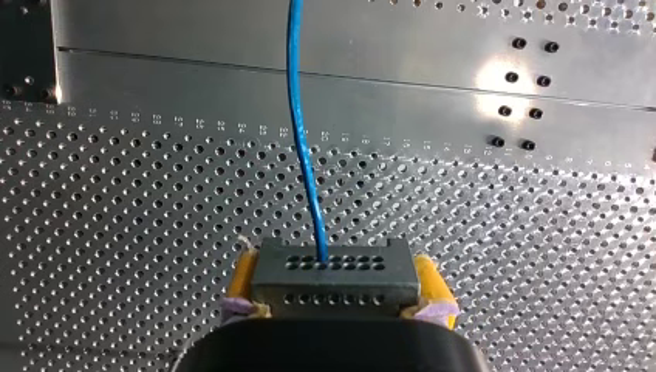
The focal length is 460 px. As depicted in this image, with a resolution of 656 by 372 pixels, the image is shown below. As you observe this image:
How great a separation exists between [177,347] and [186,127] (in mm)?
247

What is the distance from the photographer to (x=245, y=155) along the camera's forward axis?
1.488 ft

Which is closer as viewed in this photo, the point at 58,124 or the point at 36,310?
the point at 58,124

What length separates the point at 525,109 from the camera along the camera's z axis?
0.442 metres

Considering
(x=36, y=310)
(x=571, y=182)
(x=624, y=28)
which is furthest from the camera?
(x=36, y=310)

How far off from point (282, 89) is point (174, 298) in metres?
0.251

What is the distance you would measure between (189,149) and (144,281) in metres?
0.154

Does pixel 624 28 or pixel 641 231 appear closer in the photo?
pixel 624 28

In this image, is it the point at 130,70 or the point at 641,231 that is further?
the point at 641,231

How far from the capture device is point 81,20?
414 millimetres

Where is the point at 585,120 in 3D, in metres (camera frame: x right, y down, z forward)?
(0.243, -0.075, 0.445)

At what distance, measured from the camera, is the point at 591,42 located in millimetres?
424

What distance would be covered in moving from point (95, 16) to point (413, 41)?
284mm

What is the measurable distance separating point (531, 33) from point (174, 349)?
1.593 feet

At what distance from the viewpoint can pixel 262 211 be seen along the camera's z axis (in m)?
0.472

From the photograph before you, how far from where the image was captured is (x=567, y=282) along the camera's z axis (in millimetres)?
499

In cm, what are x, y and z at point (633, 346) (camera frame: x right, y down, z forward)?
(34.2, 16.6, 52.5)

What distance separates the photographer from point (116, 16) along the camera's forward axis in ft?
1.357

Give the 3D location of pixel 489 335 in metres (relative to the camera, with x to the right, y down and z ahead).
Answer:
(0.178, 0.152, 0.520)

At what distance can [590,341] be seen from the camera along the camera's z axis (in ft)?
1.714

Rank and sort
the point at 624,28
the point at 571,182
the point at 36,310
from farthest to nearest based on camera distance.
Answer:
the point at 36,310, the point at 571,182, the point at 624,28

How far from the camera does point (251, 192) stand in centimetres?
46.5

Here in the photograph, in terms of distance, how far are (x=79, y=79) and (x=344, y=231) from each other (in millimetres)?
288
